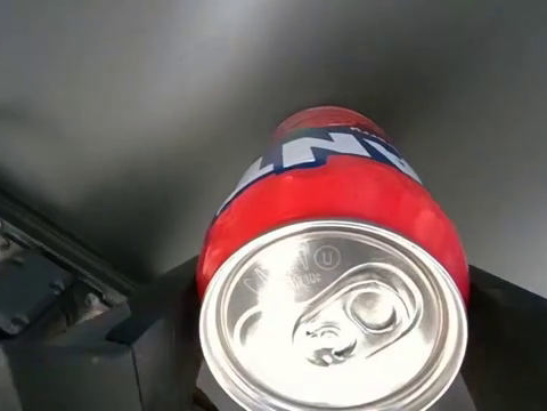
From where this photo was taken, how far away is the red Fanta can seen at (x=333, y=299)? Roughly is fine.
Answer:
8 cm
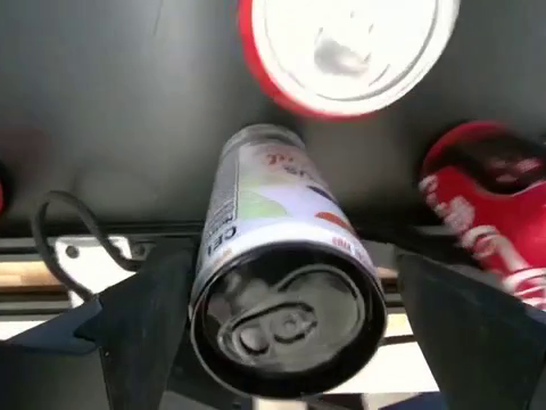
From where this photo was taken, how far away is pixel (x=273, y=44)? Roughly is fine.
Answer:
10 cm
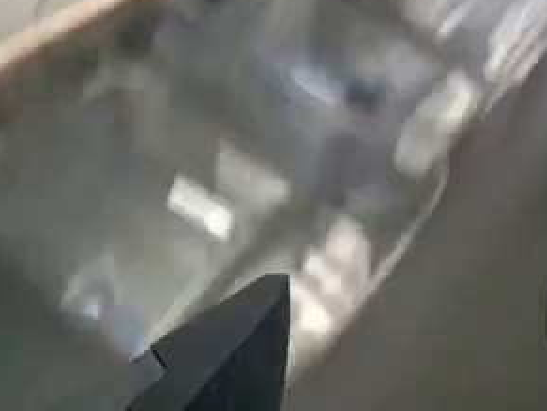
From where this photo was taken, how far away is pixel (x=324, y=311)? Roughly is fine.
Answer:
36 cm
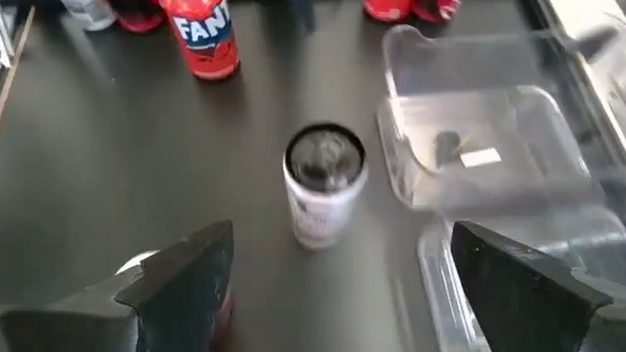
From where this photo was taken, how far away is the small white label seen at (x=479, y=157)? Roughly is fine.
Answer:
42 cm
